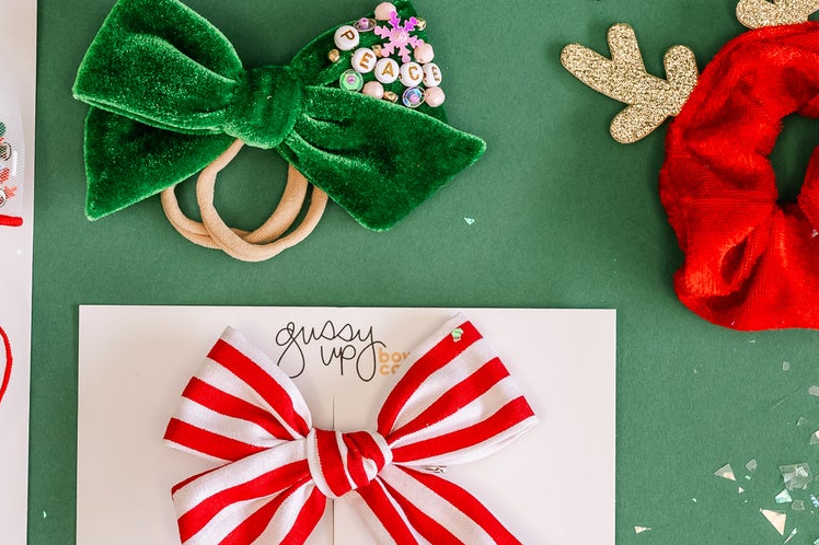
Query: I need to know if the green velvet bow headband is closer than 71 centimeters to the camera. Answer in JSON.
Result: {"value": true}
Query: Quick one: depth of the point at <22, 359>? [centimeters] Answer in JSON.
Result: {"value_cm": 46.7}
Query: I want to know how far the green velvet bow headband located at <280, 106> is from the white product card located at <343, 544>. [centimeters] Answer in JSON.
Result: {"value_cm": 12.8}
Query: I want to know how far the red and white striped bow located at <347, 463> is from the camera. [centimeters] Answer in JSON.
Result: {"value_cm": 44.8}
